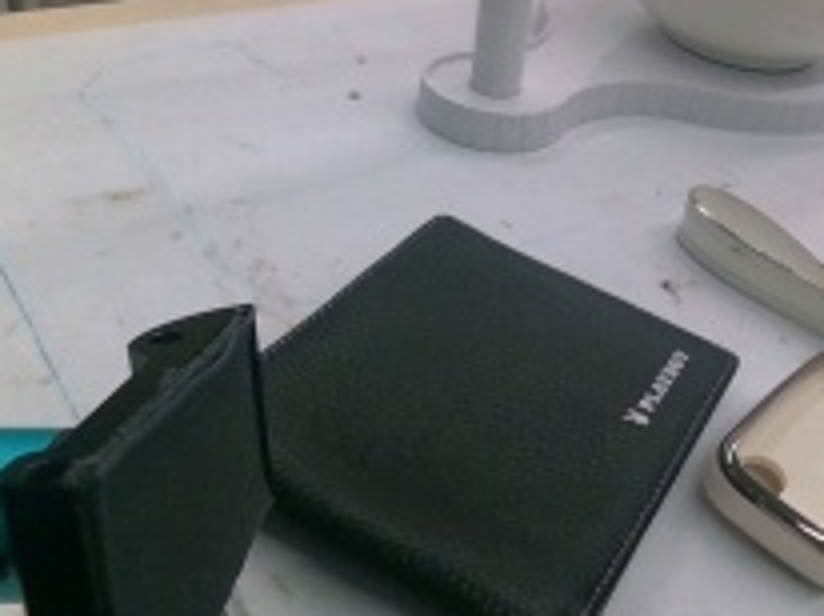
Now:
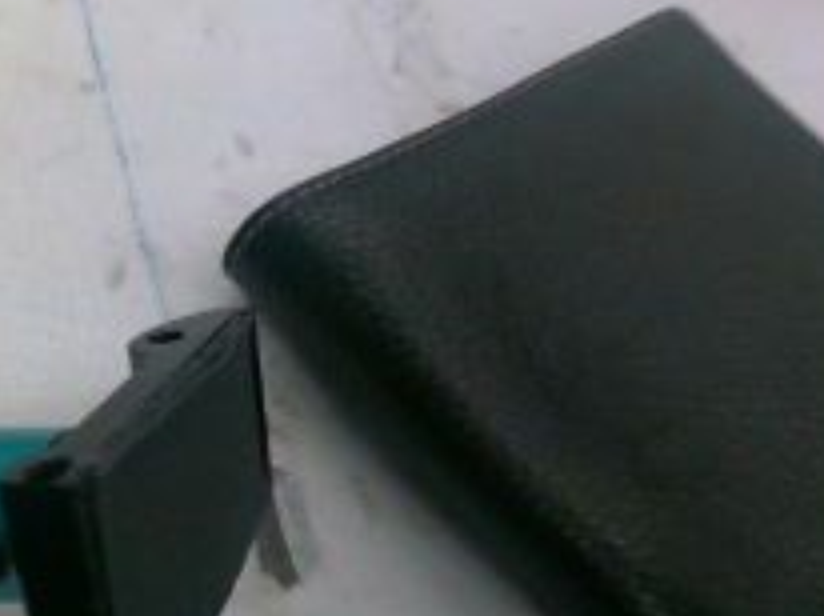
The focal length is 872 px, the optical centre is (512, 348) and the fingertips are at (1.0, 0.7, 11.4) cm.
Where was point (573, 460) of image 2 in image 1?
[400, 514]
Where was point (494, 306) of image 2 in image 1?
[335, 439]
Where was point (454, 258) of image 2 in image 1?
[303, 416]
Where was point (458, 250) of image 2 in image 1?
[305, 411]
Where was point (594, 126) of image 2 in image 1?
[392, 311]
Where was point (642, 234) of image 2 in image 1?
[436, 371]
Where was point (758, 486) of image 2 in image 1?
[536, 502]
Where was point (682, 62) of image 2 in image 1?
[453, 248]
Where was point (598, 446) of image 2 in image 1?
[417, 503]
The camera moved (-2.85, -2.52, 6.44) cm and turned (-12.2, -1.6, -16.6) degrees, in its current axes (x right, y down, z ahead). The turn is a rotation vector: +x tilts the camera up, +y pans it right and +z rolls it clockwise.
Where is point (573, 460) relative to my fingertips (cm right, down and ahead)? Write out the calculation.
In image 1: (400, 514)
Lens distortion: small
With the camera's turn undone = (400, 514) rotated by (12.2, 1.6, 16.6) degrees = (410, 294)
Shift in y = 294 - 460 = -166 px
Pixels from centre = 294 - 348 = -54 px
Depth = (focal length · move down - pixels from centre · move ahead) / shift = (872 · (-2.52) - (-54) · 6.44) / (-166) = (-2197.44 - (-347.76)) / (-166) = -1849.68 / (-166) = 11.1 cm
Right of the camera = (x - centre x) · depth / focal length = (573 - 512) · 11.1 / 872 = 0.8 cm
Down from the camera = (y - centre y) · depth / focal length = (460 - 348) · 11.1 / 872 = 1.4 cm
From the fingertips = (right, down, depth) - fingertips = (0.8, 1.4, 11.1) - (1.0, 0.7, 11.4) = (-0.2, 0.7, -0.3) cm
Between the fingers? yes
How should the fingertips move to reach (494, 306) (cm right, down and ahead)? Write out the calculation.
In image 1: (335, 439)
Lens distortion: small
With the camera's turn undone = (335, 439) rotated by (12.2, 1.6, 16.6) degrees = (367, 204)
Shift in x = 367 - 494 = -127 px
Pixels from centre = 367 - 512 = -145 px
Depth = (focal length · move right - pixels from centre · move ahead) / shift = (872 · (-2.85) - (-145) · 6.44) / (-127) = (-2485.2 - (-933.8)) / (-127) = -1551.4 / (-127) = 12.2 cm
Right of the camera = (x - centre x) · depth / focal length = (494 - 512) · 12.2 / 872 = -0.3 cm
Down from the camera = (y - centre y) · depth / focal length = (306 - 348) · 12.2 / 872 = -0.6 cm
From the fingertips = (right, down, depth) - fingertips = (-0.3, -0.6, 12.2) - (1.0, 0.7, 11.4) = (-1.3, -1.3, 0.8) cm
Between the fingers? maybe
